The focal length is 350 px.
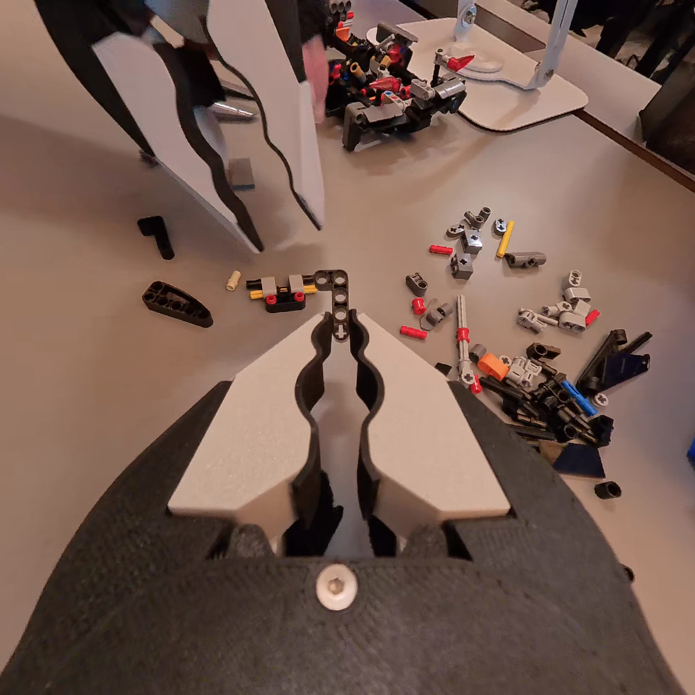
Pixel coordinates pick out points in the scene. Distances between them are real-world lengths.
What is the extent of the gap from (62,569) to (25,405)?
15.1 cm

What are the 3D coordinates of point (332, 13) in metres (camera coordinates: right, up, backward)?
(-0.013, 0.289, -0.299)

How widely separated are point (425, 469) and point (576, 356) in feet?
0.616

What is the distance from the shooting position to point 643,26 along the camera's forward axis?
1670 mm

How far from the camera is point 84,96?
28.5 centimetres

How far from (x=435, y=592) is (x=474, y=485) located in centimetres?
2.4

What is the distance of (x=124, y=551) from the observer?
0.184 ft

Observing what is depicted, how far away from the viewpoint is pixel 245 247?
0.224 m

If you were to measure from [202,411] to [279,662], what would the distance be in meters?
0.054

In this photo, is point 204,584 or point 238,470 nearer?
point 204,584

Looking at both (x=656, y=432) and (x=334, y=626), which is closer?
(x=334, y=626)

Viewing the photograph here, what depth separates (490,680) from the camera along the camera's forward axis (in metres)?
0.042

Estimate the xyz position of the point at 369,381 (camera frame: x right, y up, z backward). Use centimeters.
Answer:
(0.6, -1.0, -10.2)

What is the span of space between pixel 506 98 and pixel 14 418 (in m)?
0.476

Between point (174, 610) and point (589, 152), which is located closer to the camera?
point (174, 610)

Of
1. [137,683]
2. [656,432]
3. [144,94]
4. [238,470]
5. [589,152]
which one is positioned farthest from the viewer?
[589,152]

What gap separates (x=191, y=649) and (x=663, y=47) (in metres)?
2.213

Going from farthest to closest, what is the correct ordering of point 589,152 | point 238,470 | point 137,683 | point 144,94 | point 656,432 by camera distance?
point 589,152 → point 656,432 → point 144,94 → point 238,470 → point 137,683

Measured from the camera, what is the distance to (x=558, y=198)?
291 mm

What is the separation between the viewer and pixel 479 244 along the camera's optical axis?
23.9 cm

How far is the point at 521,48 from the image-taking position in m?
0.440

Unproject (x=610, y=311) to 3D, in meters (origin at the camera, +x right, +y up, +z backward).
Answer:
(0.174, 0.024, -0.234)

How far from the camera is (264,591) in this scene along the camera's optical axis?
0.159ft
